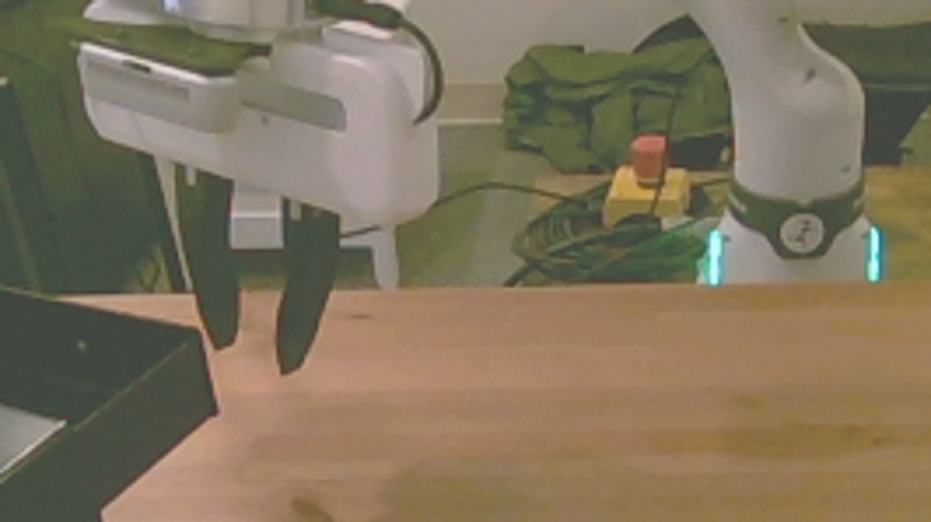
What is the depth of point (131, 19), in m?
0.635
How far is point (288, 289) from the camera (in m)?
0.664
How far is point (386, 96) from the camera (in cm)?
58.8
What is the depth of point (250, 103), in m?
0.628
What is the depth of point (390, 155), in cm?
59.7
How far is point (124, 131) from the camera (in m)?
0.676
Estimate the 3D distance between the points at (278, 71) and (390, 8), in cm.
6.3
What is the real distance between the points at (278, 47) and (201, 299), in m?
0.151
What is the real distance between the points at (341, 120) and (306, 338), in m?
0.122
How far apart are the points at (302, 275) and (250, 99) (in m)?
0.085
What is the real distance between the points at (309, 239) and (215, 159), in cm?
6.0
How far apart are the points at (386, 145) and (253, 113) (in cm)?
7.7
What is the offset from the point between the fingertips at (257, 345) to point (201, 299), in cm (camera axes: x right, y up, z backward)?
-2.7, 2.3, 0.7
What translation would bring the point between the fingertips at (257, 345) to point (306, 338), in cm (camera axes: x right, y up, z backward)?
3.0, 0.3, 2.4
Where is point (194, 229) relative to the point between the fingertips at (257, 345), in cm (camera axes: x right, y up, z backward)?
-2.6, 5.7, 2.1
